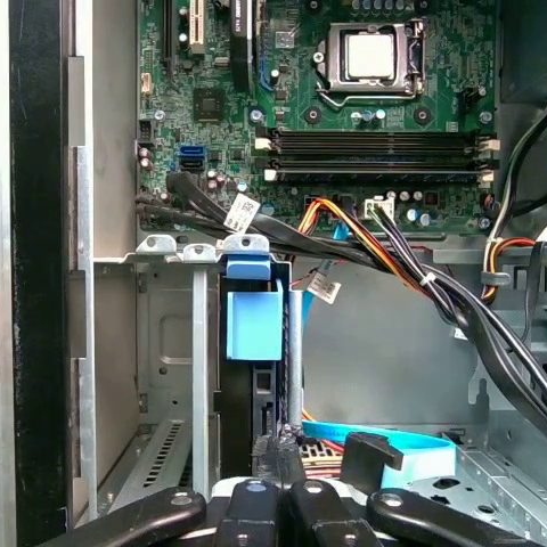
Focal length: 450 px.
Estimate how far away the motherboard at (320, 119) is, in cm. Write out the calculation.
Actual size ≈ 24.1 cm
Endpoints: (140, 119), (495, 119)
Apparent size = 495 - 140 = 355 px
Distance from the camera = focal length · actual size / apparent size = 450 · 24.1 / 355 = 30.5 cm
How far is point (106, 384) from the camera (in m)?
0.245
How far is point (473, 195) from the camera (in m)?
0.308
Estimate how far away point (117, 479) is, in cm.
23.2
